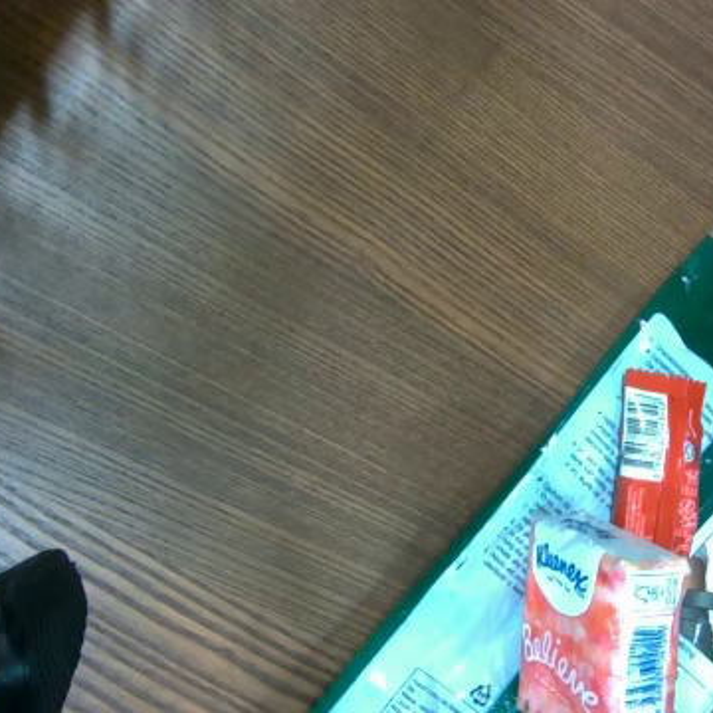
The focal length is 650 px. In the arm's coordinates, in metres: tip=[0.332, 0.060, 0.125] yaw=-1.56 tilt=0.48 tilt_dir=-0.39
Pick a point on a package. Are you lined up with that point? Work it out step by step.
Package: at (605, 585)
Where the gripper would land: (340, 447)
Offset right in the image ≈ 0.073 m
Offset up in the image ≈ -0.034 m
Image right, in the arm's axes = (cos(yaw), sin(yaw)) = (cos(-1.56), sin(-1.56)) = (0.011, -1.000)
Image up, in the arm's axes = (-sin(yaw), cos(yaw)) = (1.000, 0.011)
Move = offset right × image right + offset up × image up = 0.073 × (0.011, -1.000) + (-0.034) × (1.000, 0.011) = (-0.033, -0.073) m
New position = tip + move = (0.332, 0.060) + (-0.033, -0.073) = (0.299, -0.013) m
Distance to move = √((-0.033)² + (-0.073)²) = 0.080 m
Lined up (within 0.02 m)? 0.080 ≥ 0.02, so no
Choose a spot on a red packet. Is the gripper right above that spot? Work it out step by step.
Red packet: at (662, 428)
Where the gripper would land: (340, 447)
Offset right in the image ≈ 0.112 m
Offset up in the image ≈ 0.008 m
Image right, in the arm's axes = (cos(yaw), sin(yaw)) = (cos(-1.56), sin(-1.56)) = (0.011, -1.000)
Image up, in the arm's axes = (-sin(yaw), cos(yaw)) = (1.000, 0.011)
Move = offset right × image right + offset up × image up = 0.112 × (0.011, -1.000) + 0.008 × (1.000, 0.011) = (0.009, -0.112) m
New position = tip + move = (0.332, 0.060) + (0.009, -0.112) = (0.341, -0.052) m
Distance to move = √(0.009² + (-0.112)²) = 0.112 m
Lined up (within 0.02 m)? 0.112 ≥ 0.02, so no
